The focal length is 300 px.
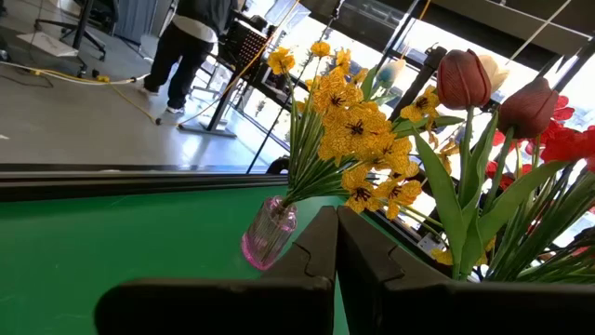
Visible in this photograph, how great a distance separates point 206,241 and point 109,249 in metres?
0.11

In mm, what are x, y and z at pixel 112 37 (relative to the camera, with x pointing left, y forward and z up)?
(2507, 3964, 1766)

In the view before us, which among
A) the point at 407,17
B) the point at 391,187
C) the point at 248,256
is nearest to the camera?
the point at 391,187

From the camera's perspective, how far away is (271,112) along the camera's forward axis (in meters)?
3.81

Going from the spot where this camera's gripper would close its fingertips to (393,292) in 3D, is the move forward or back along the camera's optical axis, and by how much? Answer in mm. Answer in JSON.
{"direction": "back", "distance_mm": 59}

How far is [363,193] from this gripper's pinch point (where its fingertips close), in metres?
0.10

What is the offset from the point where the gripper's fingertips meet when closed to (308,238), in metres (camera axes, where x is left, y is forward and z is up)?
(0.008, -0.030, 0.001)

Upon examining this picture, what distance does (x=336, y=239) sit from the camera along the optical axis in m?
0.08

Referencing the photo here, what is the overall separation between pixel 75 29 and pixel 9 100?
155.5cm

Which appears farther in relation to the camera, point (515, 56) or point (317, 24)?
point (317, 24)

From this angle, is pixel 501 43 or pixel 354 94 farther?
pixel 501 43

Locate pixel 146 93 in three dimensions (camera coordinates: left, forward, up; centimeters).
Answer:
(156.8, 304.6, 78.4)

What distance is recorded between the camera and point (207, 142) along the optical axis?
9.341 ft

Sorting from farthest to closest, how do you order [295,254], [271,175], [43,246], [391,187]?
[271,175] > [43,246] > [391,187] > [295,254]

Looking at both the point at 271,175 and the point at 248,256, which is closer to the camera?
the point at 248,256

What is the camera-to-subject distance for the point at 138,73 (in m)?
3.36

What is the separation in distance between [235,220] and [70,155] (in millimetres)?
1747

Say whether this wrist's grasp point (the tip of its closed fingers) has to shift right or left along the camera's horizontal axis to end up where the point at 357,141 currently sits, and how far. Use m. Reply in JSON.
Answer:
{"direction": "right", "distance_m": 0.029}

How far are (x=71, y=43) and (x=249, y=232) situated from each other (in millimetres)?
3545

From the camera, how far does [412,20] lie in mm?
3106

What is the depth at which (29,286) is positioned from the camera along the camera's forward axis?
224 mm

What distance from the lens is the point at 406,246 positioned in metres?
0.71

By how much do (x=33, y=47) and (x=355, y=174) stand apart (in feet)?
10.35

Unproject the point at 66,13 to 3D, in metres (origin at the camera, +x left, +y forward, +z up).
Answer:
(2.685, 3.420, 1.801)

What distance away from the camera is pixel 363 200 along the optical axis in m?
0.21

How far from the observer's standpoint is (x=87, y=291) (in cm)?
24.4

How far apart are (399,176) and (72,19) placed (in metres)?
4.42
